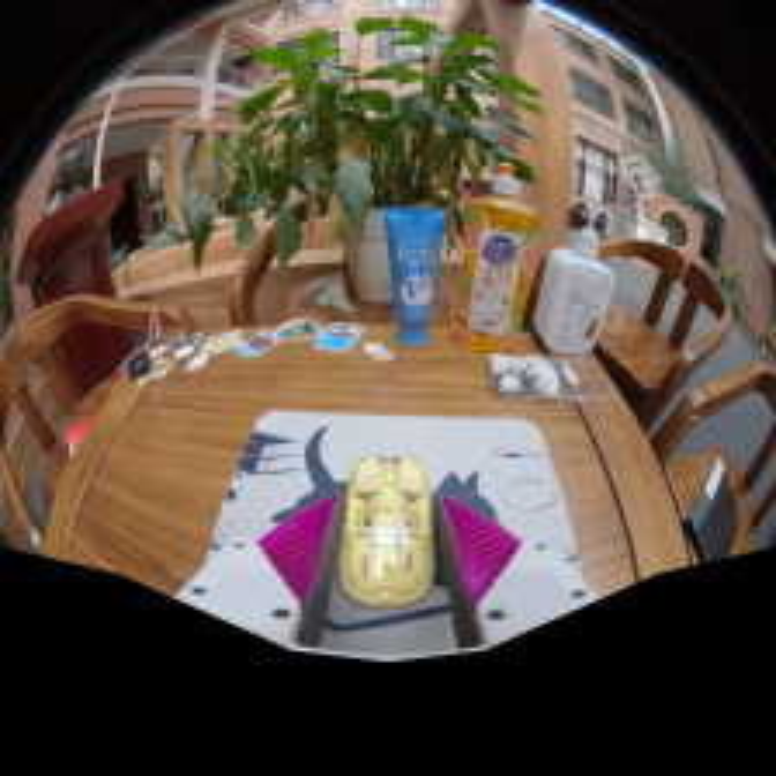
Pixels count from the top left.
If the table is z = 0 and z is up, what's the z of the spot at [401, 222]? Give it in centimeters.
14.3 centimetres.
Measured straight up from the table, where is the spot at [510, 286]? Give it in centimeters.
8.6 centimetres.
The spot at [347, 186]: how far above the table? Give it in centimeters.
17.3 centimetres.
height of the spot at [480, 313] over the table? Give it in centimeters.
4.7 centimetres.
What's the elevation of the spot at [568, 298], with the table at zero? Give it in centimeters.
8.0 centimetres.
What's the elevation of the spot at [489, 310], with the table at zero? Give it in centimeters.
5.4 centimetres.
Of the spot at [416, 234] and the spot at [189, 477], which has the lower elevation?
The spot at [189, 477].
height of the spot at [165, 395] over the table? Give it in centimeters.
0.0 centimetres.
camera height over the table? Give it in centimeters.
19.5 centimetres.
